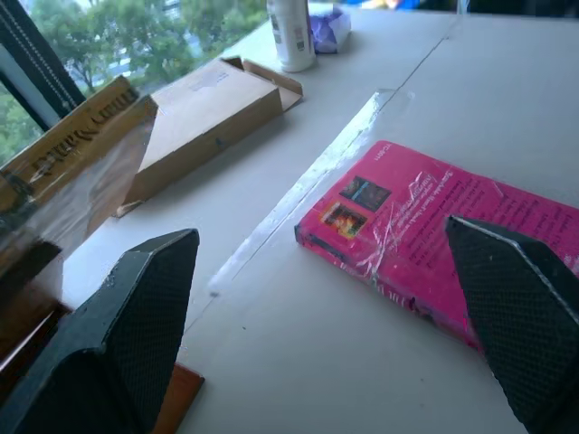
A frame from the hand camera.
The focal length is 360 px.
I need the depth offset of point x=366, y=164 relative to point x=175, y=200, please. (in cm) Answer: About -7.1 centimetres
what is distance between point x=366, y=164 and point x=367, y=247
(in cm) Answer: About 10.4 centimetres
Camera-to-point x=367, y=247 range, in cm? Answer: About 29.0 centimetres
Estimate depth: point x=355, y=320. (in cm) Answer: About 27.8 centimetres
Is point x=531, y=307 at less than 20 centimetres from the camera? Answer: Yep
